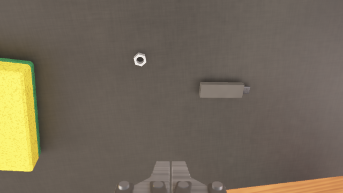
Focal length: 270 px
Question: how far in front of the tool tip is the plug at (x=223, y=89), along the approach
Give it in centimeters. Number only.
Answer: 11.6

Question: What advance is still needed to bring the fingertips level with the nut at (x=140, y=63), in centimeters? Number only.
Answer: 10.6

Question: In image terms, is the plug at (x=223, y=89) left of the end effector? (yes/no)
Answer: no

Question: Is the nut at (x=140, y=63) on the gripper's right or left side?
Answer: left

